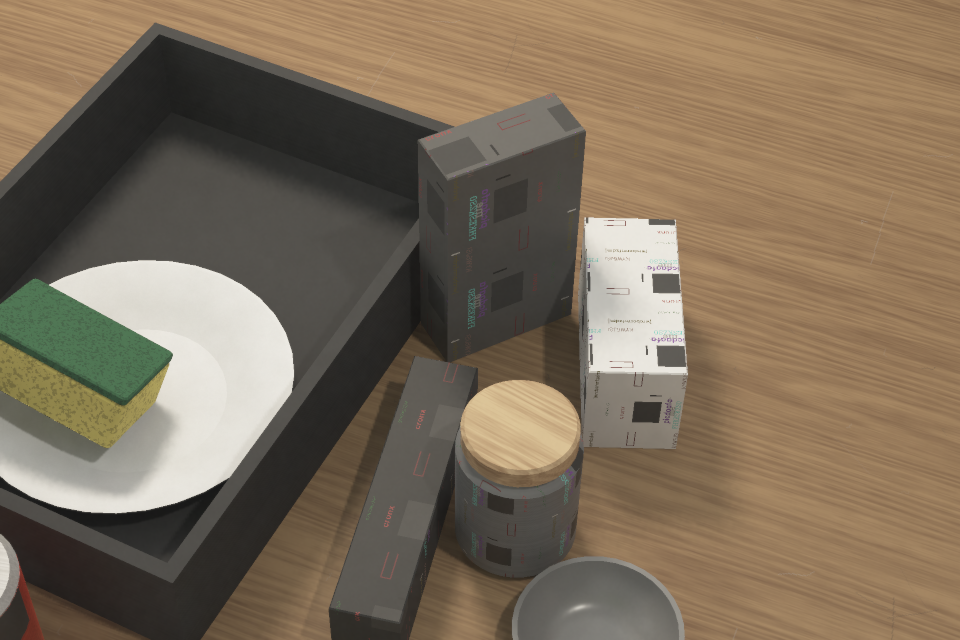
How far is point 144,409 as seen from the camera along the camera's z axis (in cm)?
105.8

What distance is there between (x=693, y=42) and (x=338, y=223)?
0.33 metres

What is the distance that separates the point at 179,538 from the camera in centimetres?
101.6

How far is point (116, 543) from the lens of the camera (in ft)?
3.04

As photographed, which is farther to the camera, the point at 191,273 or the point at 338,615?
the point at 191,273

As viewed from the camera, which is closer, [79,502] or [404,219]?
[79,502]

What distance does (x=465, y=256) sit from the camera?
1.04 m

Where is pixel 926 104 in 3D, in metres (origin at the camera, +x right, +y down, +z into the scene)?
(0.327, -0.158, 1.279)

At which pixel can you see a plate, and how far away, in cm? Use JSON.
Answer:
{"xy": [192, 403], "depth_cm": 107.7}

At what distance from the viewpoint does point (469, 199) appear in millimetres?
1008

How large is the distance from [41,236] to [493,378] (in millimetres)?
317

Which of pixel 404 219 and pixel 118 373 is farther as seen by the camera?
pixel 404 219

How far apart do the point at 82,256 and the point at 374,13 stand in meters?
0.32

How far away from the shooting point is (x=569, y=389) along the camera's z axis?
43.21 inches

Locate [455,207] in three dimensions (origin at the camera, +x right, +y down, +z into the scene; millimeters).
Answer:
(-14, -65, 1007)

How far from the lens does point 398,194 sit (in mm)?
1205

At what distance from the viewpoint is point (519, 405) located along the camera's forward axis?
3.141 feet

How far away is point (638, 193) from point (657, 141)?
56mm
